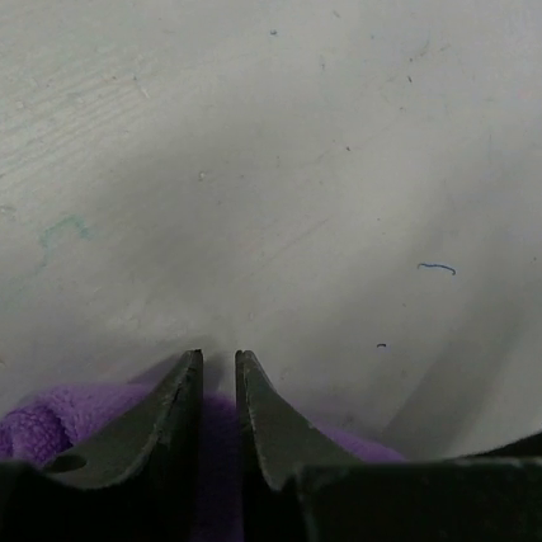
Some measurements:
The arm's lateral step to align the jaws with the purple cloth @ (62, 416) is 3.9 centimetres left.
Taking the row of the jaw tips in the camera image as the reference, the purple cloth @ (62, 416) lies below it.
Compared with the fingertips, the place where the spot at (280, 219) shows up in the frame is higher.
